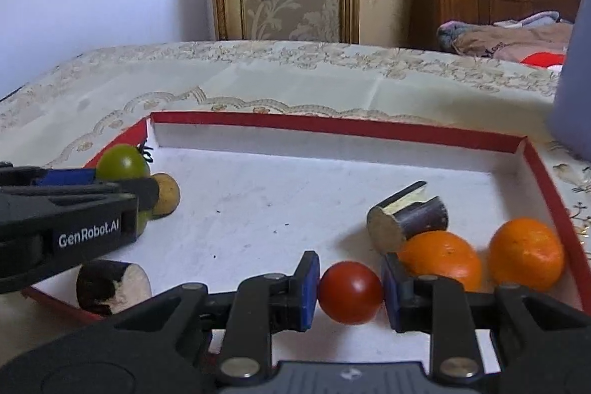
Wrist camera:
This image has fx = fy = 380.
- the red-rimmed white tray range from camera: 26.5 centimeters
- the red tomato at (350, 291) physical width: 2.3 centimeters
